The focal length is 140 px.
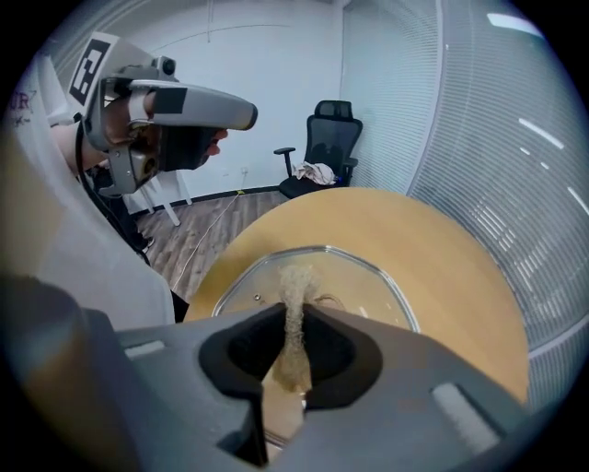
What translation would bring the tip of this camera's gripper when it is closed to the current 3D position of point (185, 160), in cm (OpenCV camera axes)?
(-10.3, -12.7, 0.1)

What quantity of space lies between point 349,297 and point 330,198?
0.32 metres

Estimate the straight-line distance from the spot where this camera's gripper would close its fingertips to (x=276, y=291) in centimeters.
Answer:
11.2

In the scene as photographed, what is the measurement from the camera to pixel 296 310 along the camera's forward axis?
10.3 centimetres

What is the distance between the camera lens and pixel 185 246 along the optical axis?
1191 mm

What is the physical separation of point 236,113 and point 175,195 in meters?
2.39

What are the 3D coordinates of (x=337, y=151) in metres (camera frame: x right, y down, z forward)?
(0.390, -0.789, 1.167)

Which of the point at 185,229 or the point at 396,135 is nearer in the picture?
the point at 396,135

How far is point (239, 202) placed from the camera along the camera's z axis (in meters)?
1.80

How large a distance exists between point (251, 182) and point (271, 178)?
289mm

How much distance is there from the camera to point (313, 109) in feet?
4.53

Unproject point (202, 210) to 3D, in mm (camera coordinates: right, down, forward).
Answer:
(-1253, -332, 1641)

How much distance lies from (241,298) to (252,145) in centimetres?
193.0

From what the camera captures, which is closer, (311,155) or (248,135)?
(311,155)

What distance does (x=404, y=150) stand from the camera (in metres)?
0.70

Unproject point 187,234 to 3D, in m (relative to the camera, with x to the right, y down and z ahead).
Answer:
(-1.200, -0.010, 1.312)

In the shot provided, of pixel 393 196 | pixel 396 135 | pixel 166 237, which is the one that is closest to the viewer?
pixel 393 196

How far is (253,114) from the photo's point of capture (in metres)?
0.09

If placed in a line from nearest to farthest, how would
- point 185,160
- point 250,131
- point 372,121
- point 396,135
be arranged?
point 185,160
point 396,135
point 372,121
point 250,131

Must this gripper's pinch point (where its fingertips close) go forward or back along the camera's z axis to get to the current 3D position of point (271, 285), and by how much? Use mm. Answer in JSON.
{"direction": "forward", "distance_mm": 111}

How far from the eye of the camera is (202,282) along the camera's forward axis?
0.21 meters

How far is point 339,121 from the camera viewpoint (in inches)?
40.06

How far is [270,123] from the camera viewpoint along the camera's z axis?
1444 mm

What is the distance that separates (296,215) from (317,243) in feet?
0.36

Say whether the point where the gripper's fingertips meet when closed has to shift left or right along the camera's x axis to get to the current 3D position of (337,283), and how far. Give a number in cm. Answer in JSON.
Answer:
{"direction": "right", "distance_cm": 7.8}

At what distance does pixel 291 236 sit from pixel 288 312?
21.0cm
